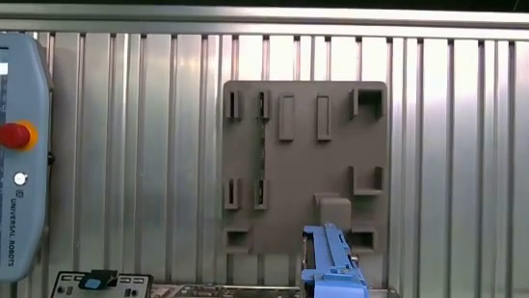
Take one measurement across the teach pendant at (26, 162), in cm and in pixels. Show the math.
Real size ≈ 28.6 cm
Opposite edges: (26, 34), (26, 275)
Size in pixels = 275 − 34 = 241 px
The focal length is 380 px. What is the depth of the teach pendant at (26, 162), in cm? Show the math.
Depth = focal length × real size / size in pixels = 380 × 28.6 / 241 = 45.1 cm
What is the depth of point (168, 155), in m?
0.487
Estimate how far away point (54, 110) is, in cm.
48.7
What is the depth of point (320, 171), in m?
0.476
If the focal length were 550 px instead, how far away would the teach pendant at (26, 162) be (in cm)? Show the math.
Depth = focal length × real size / size in pixels = 550 × 28.6 / 241 = 65.3 cm
